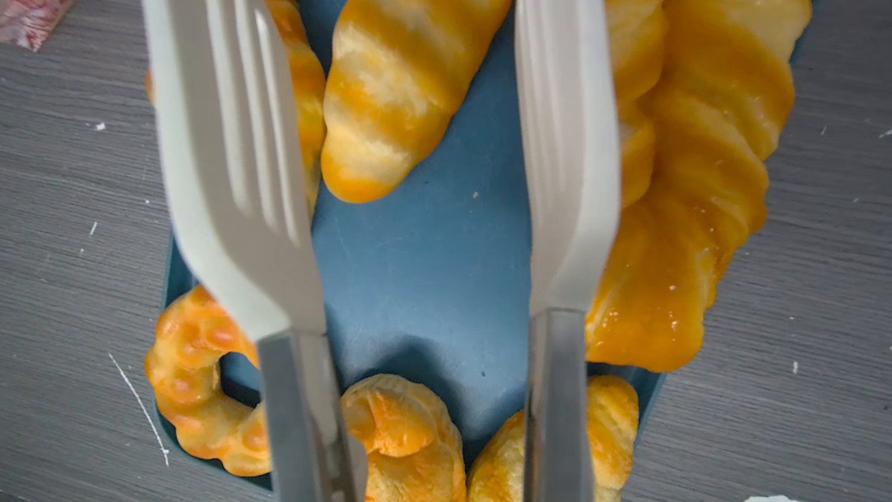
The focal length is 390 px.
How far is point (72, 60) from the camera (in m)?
0.223
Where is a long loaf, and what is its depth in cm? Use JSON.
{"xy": [716, 123], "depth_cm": 14.9}
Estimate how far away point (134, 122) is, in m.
0.224
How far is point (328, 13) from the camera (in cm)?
19.4
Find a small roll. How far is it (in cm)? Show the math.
Location: (415, 64)
Opposite edges: (340, 14), (472, 80)
Span in pixels = √((472 − 340)² + (80 − 14)²) = 148 px
Actual span ≈ 6.1 cm
Depth = focal length × actual span ÷ span in pixels = 390 × 6.1 ÷ 148 = 16.1 cm
